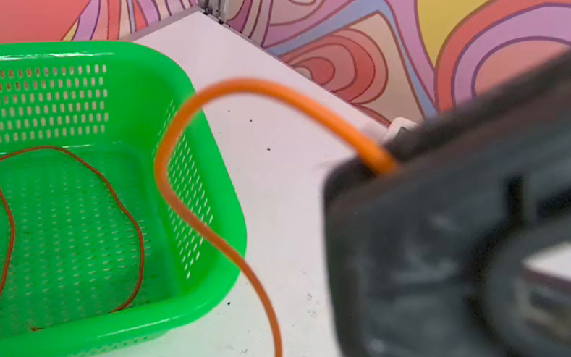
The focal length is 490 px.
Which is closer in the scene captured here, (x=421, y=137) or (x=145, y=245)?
(x=421, y=137)

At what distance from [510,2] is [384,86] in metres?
0.181

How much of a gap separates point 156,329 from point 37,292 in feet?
0.471

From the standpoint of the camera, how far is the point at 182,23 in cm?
66.0

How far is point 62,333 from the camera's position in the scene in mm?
261

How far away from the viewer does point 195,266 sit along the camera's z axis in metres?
0.374

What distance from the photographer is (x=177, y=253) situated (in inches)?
15.89

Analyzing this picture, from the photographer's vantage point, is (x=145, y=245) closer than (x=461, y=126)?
No

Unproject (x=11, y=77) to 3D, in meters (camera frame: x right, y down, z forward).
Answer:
(-0.242, -0.084, 0.398)

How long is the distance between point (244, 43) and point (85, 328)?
0.473 metres

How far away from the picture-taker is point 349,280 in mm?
46

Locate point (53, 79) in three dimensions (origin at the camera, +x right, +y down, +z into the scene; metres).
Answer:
(-0.212, -0.085, 0.415)

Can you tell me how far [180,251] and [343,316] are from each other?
14.48 inches

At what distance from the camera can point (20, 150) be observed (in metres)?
0.435

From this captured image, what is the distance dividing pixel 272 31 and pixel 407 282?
713 mm

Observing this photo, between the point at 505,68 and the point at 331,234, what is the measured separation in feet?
1.913

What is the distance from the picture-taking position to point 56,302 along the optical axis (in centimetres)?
36.3

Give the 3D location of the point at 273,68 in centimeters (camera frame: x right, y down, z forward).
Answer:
(-1.8, -13.9, 64.0)

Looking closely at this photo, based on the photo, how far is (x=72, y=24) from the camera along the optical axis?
55.5cm

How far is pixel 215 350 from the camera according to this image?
380mm
